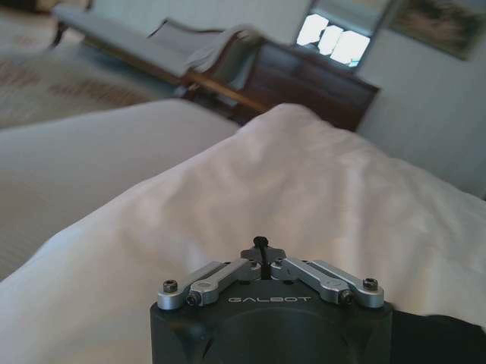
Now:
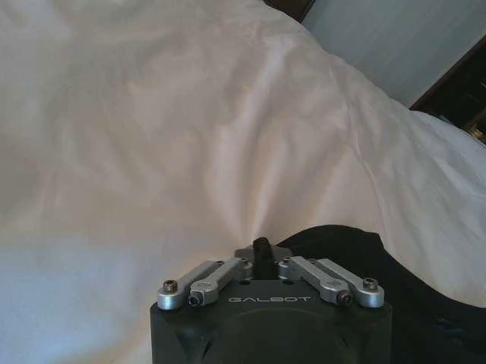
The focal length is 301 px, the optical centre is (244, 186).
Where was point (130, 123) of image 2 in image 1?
[284, 242]
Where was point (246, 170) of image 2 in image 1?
[361, 272]
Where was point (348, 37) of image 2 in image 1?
[403, 136]
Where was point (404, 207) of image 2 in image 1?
out of view
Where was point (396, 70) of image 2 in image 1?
[460, 161]
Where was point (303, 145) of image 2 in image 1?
[396, 250]
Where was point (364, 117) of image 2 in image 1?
[441, 219]
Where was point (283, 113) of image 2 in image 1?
[373, 224]
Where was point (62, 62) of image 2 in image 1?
[246, 207]
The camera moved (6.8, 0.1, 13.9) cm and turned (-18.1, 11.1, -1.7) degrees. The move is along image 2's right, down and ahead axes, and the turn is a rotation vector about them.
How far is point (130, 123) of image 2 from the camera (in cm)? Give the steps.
In image 1: (284, 242)
Lens distortion: small
Without the rotation = (284, 242) rotated by (18.1, -11.1, 1.7) degrees = (225, 146)
Shift in x = 225 - 130 = 95 px
Pixels from centre = 225 - 244 = -19 px
Depth = (focal length * move right - pixels from centre * move ahead) / shift = (301 * 6.8 - (-19) * 13.9) / 95 = (2046.8 - (-264.1)) / 95 = 2310.9 / 95 = 24.3 cm
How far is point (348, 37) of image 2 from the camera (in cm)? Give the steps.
In image 1: (403, 136)
Lens distortion: small
Without the rotation = (403, 136) rotated by (18.1, -11.1, 1.7) degrees = (349, 42)
Shift in y = 42 - 37 = 5 px, too small to triangulate
Depth: about 291.7 cm
